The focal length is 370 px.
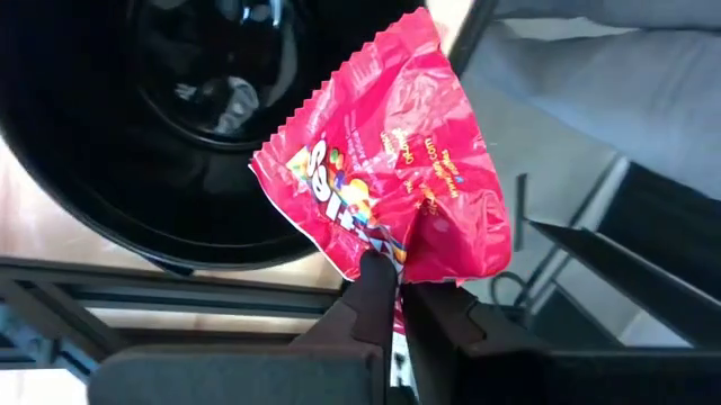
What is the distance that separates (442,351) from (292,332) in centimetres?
28.3

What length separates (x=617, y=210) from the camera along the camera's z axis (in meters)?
1.619

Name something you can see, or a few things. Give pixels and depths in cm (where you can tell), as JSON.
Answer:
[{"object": "black bucket", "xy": [148, 124]}, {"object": "red packet", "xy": [388, 179], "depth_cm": 9.2}]

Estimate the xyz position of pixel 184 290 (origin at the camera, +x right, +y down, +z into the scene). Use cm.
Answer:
(-13.1, 6.2, 26.5)

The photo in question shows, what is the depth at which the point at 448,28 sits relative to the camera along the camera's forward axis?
26.1cm

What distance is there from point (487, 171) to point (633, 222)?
1.850 meters

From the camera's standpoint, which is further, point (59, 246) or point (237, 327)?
point (237, 327)

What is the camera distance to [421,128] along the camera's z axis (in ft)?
0.288

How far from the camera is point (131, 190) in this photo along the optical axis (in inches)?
5.70

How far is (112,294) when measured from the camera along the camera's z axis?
0.795 feet

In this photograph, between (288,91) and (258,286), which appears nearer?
(288,91)

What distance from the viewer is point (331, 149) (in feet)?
0.331

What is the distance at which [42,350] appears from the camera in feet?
0.640

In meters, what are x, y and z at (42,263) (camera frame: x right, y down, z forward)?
(-0.205, 0.037, 0.230)

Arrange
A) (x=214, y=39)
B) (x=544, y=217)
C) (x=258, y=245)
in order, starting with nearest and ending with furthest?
1. (x=258, y=245)
2. (x=214, y=39)
3. (x=544, y=217)

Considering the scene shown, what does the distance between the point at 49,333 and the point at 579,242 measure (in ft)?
5.758

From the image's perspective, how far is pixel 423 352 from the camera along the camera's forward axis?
0.079 metres

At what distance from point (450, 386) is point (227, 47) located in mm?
213
